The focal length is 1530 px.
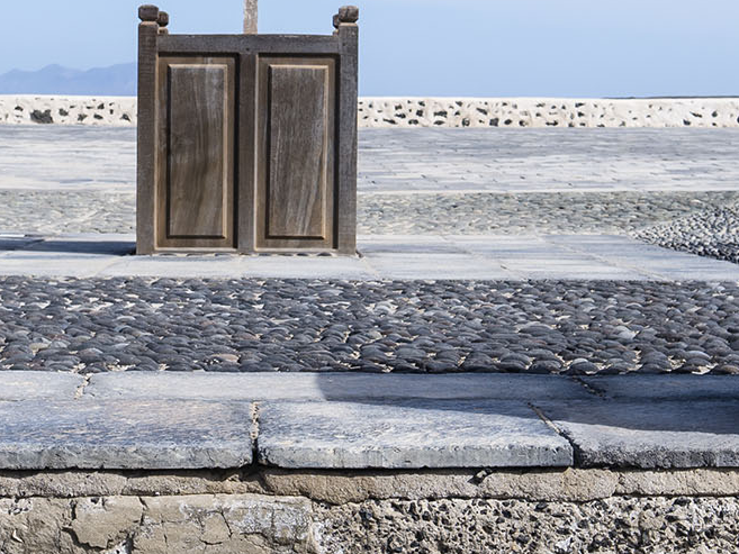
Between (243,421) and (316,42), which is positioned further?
(316,42)

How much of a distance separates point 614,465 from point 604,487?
0.05 m

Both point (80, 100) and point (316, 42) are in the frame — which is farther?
point (80, 100)

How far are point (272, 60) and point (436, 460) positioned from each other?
530 centimetres

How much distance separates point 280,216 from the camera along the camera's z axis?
8.54 m

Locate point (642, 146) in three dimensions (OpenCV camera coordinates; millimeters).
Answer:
(4048, -1939, 23051)

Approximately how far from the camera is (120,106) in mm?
30199

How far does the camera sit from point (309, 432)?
3.38m

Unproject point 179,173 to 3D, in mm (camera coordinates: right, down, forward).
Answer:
(-1051, -570, 8391)

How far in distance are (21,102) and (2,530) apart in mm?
27410

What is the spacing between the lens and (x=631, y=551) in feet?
10.8

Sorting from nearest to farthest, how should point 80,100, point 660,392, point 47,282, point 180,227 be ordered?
point 660,392 < point 47,282 < point 180,227 < point 80,100

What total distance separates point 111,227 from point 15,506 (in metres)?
8.01

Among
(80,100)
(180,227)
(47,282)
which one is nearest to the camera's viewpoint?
(47,282)

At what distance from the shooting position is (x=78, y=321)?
19.3ft

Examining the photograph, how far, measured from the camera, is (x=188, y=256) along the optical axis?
329 inches

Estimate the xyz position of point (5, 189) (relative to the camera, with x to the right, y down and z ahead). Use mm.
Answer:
(-3462, -833, 14354)

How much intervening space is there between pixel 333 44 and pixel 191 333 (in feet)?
10.1

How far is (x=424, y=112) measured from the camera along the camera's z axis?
29.9m

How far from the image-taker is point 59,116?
28.8 meters

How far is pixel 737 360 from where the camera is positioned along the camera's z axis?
16.9ft

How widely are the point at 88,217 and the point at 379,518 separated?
9.00m
